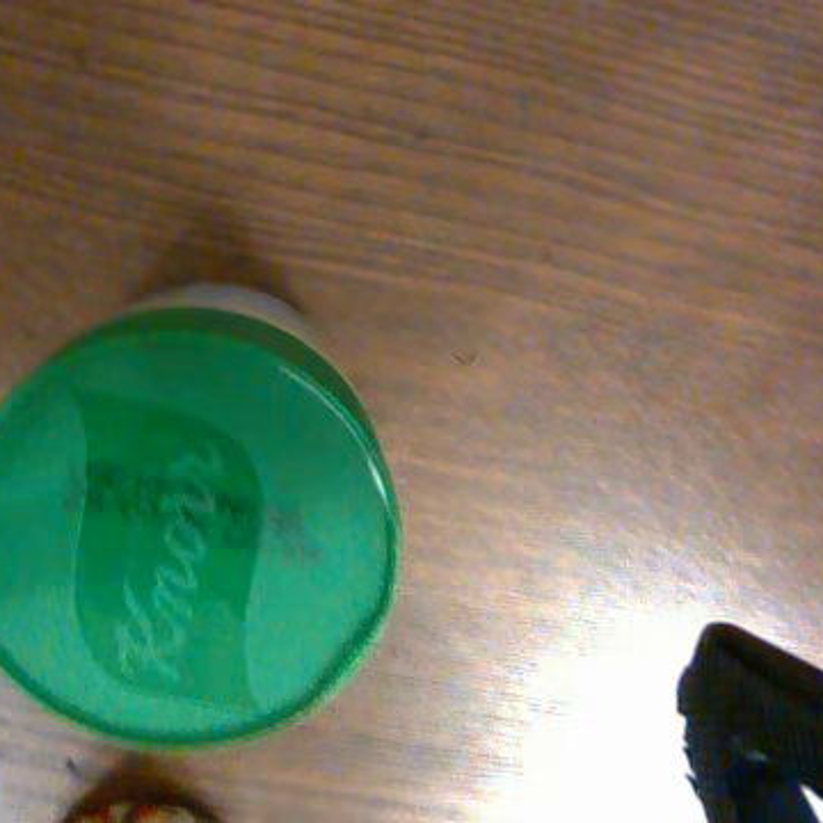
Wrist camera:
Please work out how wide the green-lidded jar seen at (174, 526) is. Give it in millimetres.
Around 65 mm across.
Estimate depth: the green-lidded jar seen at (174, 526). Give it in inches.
I'd estimate 4.1 in.
